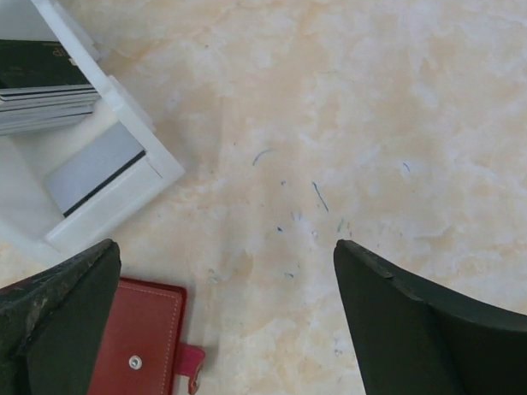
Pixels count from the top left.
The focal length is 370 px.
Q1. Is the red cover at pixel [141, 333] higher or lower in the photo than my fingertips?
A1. lower

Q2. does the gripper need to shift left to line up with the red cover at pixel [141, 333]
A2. yep

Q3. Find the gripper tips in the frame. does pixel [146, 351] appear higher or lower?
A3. lower

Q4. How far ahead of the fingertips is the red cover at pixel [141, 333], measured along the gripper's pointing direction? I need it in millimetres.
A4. 11 millimetres

